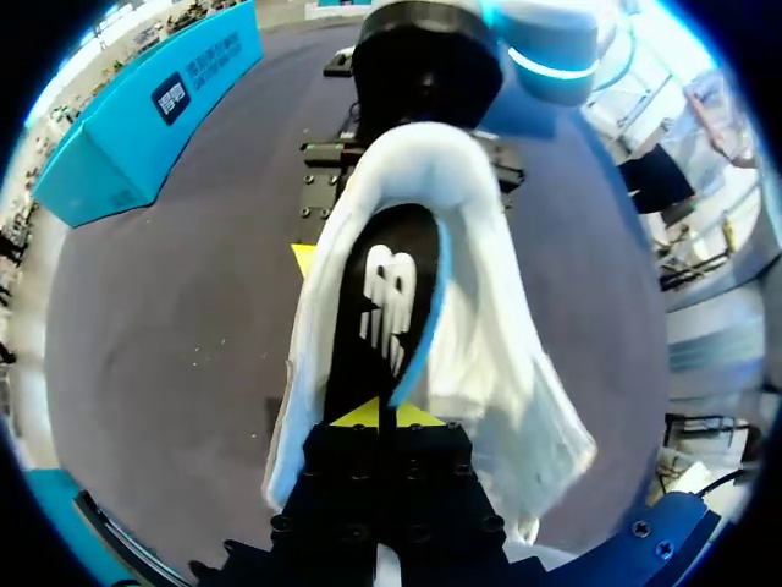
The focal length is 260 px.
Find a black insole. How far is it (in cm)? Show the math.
Pixel: (389, 278)
Edge pixels: (338, 307), (426, 322)
Size in pixels = sqrt((426 - 338)**2 + (322 - 307)**2) = 89 px
Physical size ~ 3.6 cm
Depth = focal length * physical size / size in pixels = 260 * 3.6 / 89 = 10.5 cm
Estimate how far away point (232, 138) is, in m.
0.20
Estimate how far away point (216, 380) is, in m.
0.15
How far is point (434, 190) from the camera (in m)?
0.09
